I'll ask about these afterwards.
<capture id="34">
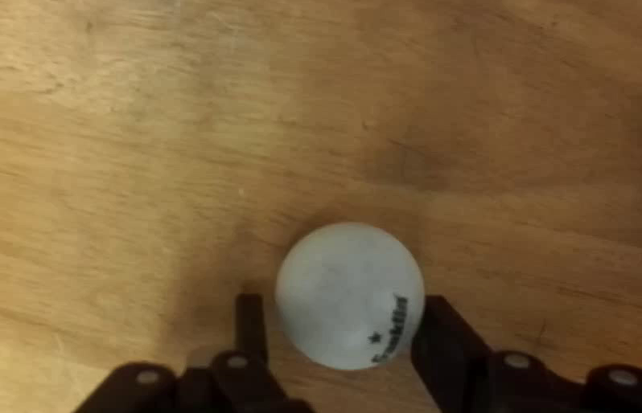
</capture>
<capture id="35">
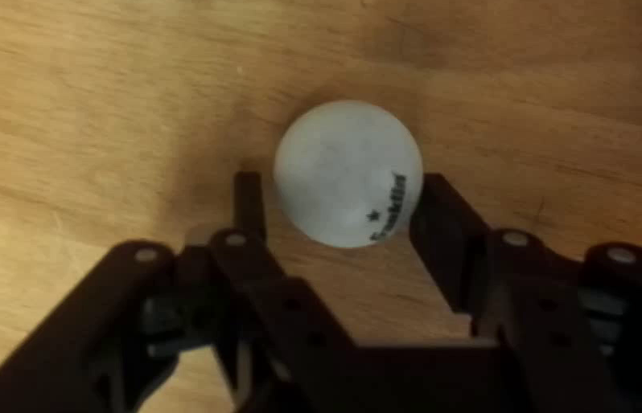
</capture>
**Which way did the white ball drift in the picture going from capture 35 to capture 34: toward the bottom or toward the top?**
toward the bottom

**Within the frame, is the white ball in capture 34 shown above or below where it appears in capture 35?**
below

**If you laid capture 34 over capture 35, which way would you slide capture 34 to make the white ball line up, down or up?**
up

